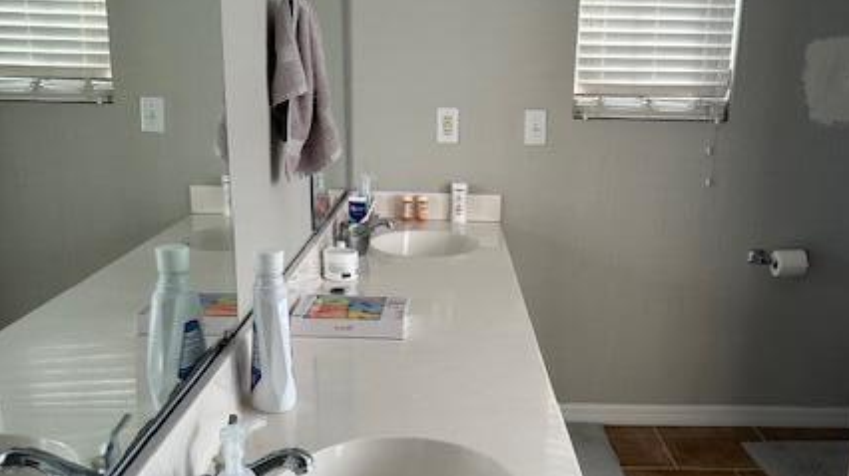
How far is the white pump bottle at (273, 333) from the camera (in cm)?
147.9
